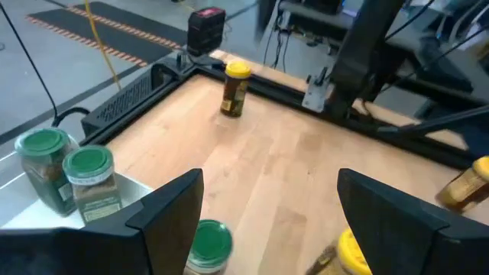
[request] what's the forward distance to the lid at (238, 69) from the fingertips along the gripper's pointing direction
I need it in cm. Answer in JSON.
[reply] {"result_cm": 40.0}
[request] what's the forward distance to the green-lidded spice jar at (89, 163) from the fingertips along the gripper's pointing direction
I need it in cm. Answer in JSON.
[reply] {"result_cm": 12.5}
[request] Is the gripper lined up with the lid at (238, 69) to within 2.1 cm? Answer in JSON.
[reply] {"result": false}
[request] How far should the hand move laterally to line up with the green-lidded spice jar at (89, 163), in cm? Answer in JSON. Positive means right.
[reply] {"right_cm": -16.8}
